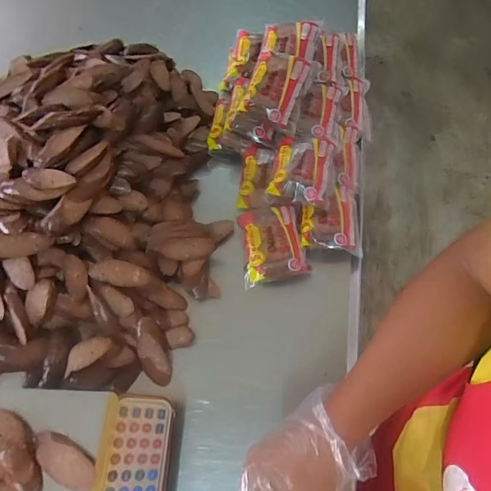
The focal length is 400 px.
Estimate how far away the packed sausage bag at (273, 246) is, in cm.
70.2
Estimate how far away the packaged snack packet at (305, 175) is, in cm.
72.1
